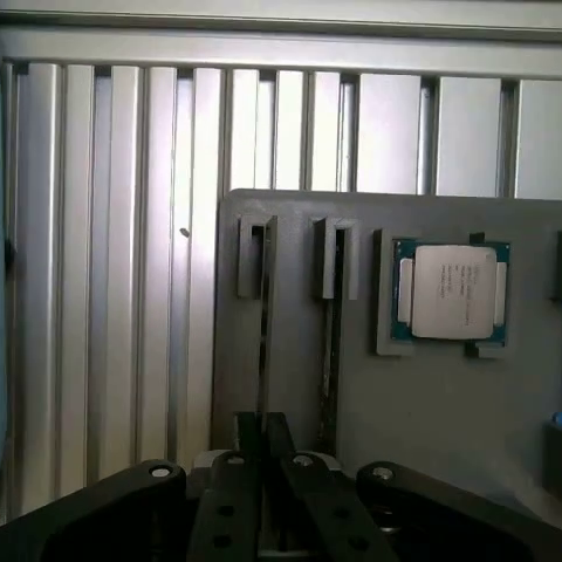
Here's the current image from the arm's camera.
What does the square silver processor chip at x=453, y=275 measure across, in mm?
38
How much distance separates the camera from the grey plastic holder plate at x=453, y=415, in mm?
222
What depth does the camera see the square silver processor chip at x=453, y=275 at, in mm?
205
